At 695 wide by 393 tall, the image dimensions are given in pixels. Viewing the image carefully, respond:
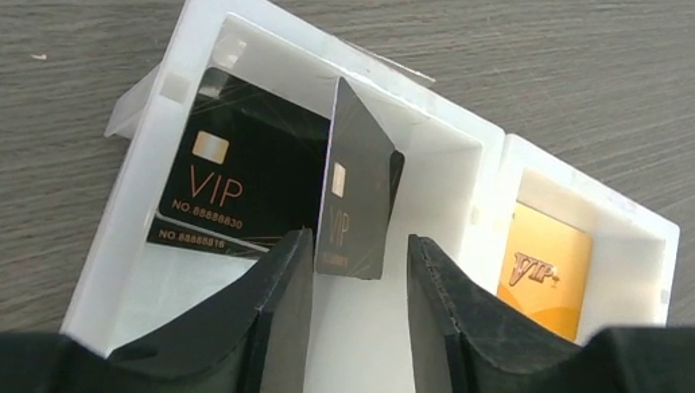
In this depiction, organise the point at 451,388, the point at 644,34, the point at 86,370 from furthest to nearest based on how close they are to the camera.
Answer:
the point at 644,34
the point at 451,388
the point at 86,370

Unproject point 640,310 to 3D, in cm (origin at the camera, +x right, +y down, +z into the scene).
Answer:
(13.6, 5.3, 26.6)

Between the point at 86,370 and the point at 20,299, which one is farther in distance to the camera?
the point at 20,299

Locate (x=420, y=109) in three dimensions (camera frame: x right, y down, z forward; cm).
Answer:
(2.5, -2.9, 19.4)

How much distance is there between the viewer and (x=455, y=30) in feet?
0.993

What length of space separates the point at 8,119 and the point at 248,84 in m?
0.082

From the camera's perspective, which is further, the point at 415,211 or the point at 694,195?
the point at 694,195

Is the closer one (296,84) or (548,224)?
(296,84)

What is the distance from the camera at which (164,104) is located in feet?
0.496

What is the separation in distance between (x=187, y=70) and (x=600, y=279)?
0.735ft

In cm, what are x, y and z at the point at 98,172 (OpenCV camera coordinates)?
(-9.1, -0.9, 21.6)

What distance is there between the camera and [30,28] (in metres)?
0.204

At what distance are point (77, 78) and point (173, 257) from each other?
7.4 centimetres

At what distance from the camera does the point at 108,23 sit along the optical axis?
0.217 m

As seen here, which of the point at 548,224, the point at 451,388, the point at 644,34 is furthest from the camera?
the point at 644,34

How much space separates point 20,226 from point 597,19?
1.114 feet

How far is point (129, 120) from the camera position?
0.182m

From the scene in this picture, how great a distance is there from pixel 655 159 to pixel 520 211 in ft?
0.618

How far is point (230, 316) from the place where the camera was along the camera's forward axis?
90 millimetres

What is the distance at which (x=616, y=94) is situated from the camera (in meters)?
0.372

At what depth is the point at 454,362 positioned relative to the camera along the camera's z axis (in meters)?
0.072

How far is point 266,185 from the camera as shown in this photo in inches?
8.19

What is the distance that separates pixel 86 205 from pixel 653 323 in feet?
0.834
